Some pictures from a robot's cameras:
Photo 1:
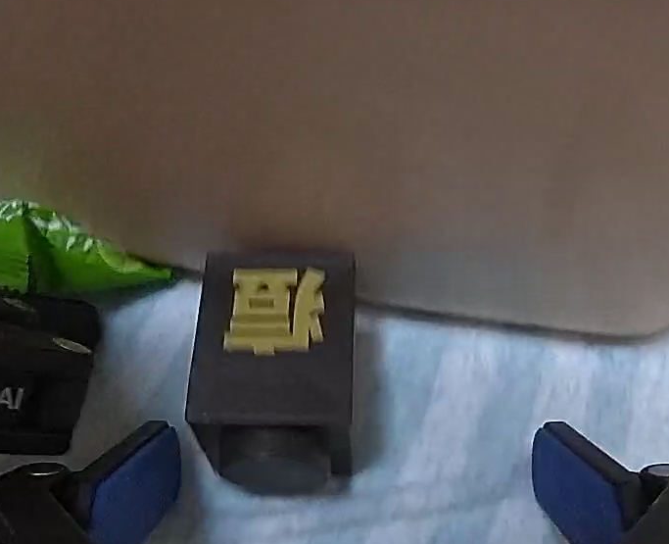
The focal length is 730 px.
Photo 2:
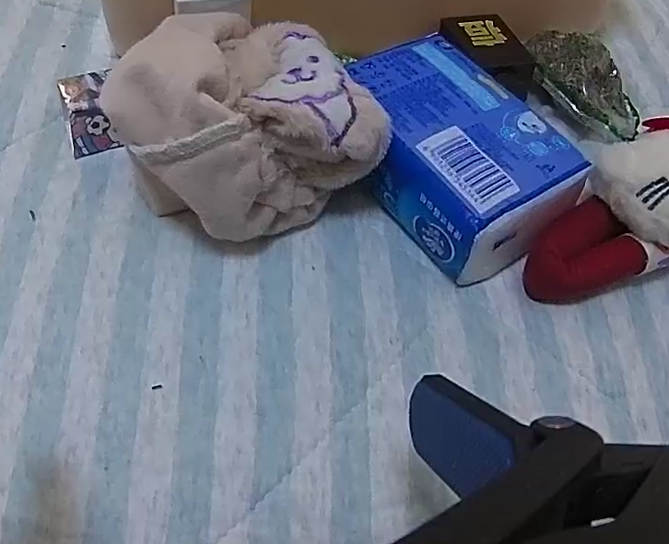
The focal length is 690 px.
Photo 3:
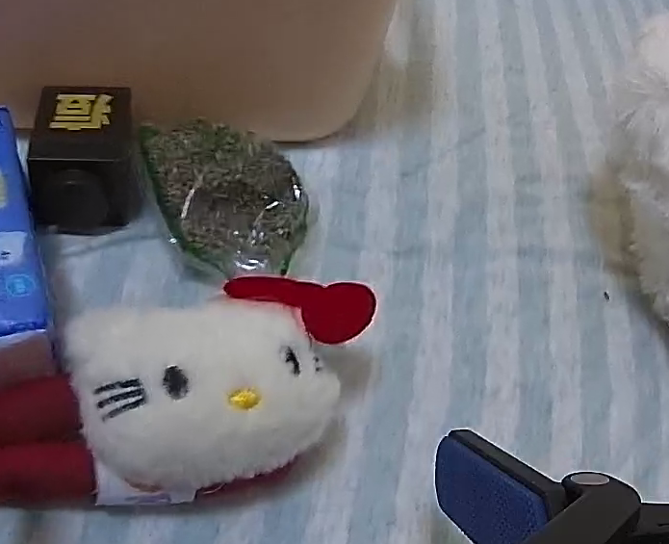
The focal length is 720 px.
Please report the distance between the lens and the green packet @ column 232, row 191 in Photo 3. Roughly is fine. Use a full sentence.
The green packet @ column 232, row 191 in Photo 3 sits 23cm from the camera.

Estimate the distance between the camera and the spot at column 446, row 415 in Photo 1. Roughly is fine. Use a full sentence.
In camera coordinates, the spot at column 446, row 415 in Photo 1 has a depth of 17cm.

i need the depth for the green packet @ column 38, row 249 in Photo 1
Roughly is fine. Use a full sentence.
In camera coordinates, the green packet @ column 38, row 249 in Photo 1 has a depth of 16cm.

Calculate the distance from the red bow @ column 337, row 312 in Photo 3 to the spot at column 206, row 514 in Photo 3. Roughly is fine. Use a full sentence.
The straight-line distance between the red bow @ column 337, row 312 in Photo 3 and the spot at column 206, row 514 in Photo 3 is 7cm.

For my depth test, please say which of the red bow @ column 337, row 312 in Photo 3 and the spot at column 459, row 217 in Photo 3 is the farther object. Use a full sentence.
When the red bow @ column 337, row 312 in Photo 3 and the spot at column 459, row 217 in Photo 3 are compared by camera distance, the farther is the spot at column 459, row 217 in Photo 3.

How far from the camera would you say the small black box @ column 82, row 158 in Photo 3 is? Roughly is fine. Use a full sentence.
The camera is separated from the small black box @ column 82, row 158 in Photo 3 by 22cm.

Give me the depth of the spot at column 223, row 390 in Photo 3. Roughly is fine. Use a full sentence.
From where the picture was taken, the spot at column 223, row 390 in Photo 3 is about 17cm away.

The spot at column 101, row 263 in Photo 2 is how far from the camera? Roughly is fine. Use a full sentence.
From the look of it, the spot at column 101, row 263 in Photo 2 is 24cm from the camera.

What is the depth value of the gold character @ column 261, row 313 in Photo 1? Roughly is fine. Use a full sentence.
The depth of the gold character @ column 261, row 313 in Photo 1 is 15cm.

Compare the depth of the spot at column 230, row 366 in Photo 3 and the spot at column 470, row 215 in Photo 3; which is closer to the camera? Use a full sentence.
Comparing how far the spot at column 230, row 366 in Photo 3 and the spot at column 470, row 215 in Photo 3 are from the camera, the nearer is the spot at column 230, row 366 in Photo 3.

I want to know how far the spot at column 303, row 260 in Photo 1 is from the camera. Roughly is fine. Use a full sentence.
From the look of it, the spot at column 303, row 260 in Photo 1 is 15cm from the camera.

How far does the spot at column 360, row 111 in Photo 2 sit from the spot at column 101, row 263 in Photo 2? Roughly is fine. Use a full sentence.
Measured in 3D, the distance from the spot at column 101, row 263 in Photo 2 to the spot at column 360, row 111 in Photo 2 is 11cm.

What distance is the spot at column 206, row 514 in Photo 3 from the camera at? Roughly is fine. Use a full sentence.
Seen from the camera, the spot at column 206, row 514 in Photo 3 lies at a depth of 19cm.

